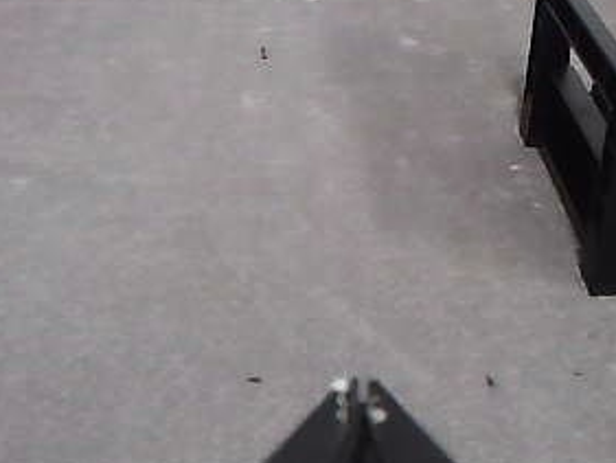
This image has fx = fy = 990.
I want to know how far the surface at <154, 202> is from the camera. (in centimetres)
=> Close to 38.4 centimetres.
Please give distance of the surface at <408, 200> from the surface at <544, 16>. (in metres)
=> 0.096 metres
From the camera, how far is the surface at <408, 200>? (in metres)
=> It's 0.385 metres away.
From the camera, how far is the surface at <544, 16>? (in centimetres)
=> The depth is 39.9 centimetres.
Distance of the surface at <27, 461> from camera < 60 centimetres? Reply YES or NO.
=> YES
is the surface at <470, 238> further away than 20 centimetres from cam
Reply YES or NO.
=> YES
